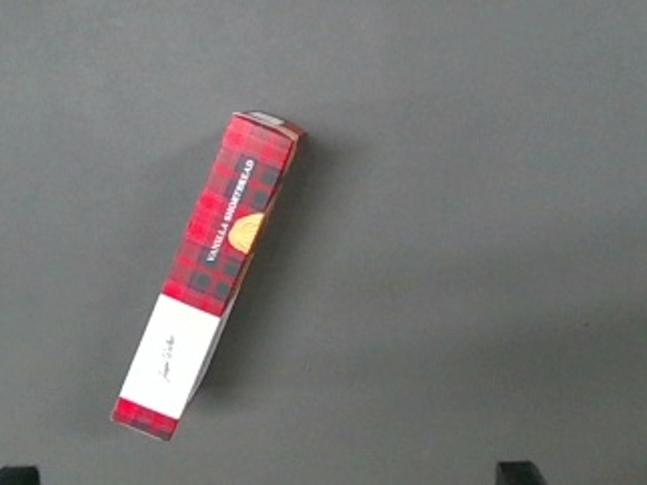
Find the distance between the point at (x=531, y=5) and the point at (x=279, y=5). [inches]
Roughly 6.8 inches.

The point at (x=411, y=281) is how far from the camera in inches?
Roughly 22.1 inches.

I'd like the distance from the camera to the point at (x=531, y=5). [inches]
Roughly 20.5 inches.

